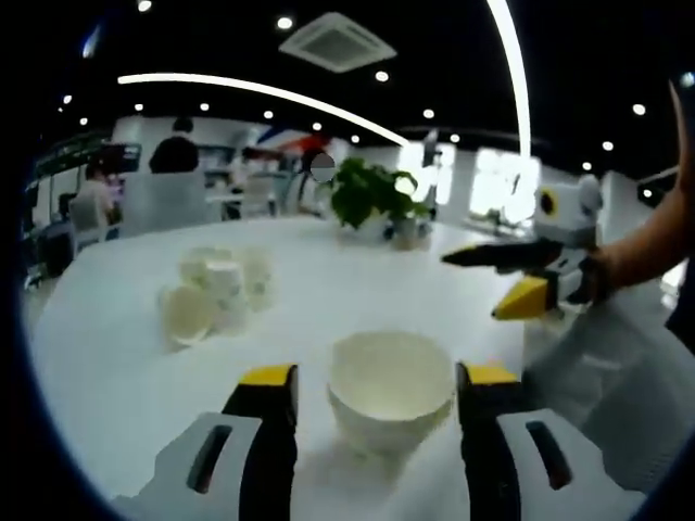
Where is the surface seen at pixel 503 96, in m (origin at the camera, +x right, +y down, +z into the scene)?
(2.108, -2.724, 2.470)

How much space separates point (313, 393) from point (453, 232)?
151.3 cm

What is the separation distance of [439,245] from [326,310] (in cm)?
74.5

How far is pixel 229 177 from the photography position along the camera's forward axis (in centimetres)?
379.9

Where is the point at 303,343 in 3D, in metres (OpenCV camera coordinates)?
(-0.084, 0.095, 0.268)

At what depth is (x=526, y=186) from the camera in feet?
13.66

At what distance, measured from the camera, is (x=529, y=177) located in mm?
4094

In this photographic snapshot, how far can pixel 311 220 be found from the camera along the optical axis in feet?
3.96

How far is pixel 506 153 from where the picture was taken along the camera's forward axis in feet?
14.16

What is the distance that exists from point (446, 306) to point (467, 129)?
533.3cm

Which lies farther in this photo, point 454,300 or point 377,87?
point 377,87

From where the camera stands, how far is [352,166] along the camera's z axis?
2.486 feet

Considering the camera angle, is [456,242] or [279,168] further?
[279,168]

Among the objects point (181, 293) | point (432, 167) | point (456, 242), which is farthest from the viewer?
point (432, 167)

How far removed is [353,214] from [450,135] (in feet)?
18.71

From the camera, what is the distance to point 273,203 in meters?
2.81

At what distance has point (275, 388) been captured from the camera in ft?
0.27
